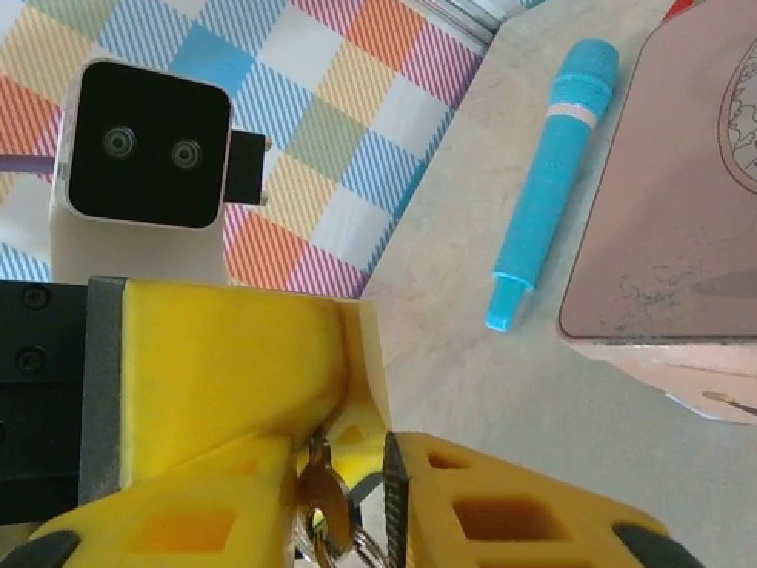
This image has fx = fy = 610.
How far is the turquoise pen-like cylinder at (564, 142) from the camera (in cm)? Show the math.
Actual size ≈ 23.5 cm
Edges: (502, 331), (599, 40)
Size in pixels = √((599 − 502)² + (331 − 40)²) = 307 px
Depth = focal length × actual size / size in pixels = 610 × 23.5 / 307 = 46.7 cm
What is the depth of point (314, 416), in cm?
8.5
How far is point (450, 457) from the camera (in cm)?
8.1
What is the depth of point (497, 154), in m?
0.61
